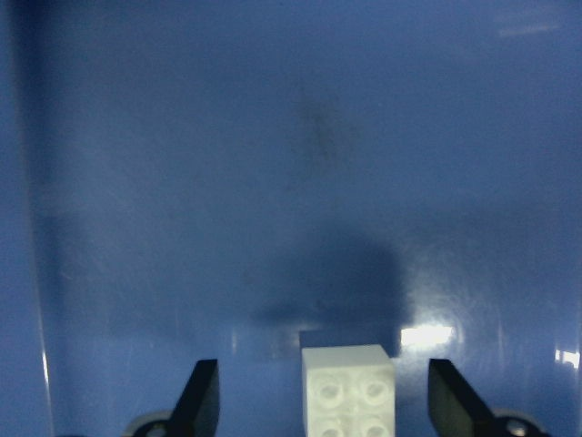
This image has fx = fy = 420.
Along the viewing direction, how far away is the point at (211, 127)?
Around 0.161 meters
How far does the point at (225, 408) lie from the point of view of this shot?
Around 0.172 meters
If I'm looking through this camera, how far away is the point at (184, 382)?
Around 0.170 meters
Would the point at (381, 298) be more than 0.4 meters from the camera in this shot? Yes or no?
No
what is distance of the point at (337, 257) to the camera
Around 0.168 meters
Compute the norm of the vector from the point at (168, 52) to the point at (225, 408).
Around 0.142 meters
